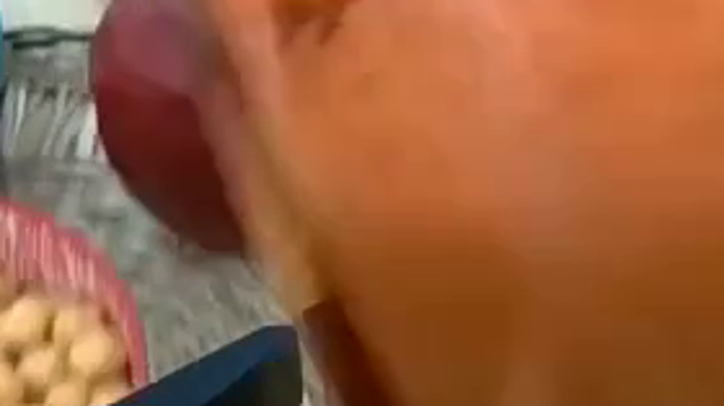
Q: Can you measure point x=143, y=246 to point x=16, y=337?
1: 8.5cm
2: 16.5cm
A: 1
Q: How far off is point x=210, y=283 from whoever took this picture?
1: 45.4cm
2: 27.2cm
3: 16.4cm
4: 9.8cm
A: 2
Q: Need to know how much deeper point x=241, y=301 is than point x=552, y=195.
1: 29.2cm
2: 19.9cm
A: 2
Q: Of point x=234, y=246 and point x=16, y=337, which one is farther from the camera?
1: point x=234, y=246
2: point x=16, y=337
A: 1
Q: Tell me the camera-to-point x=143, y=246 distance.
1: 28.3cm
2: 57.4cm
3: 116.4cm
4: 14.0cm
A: 1
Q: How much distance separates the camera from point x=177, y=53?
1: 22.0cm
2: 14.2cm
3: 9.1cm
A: 1
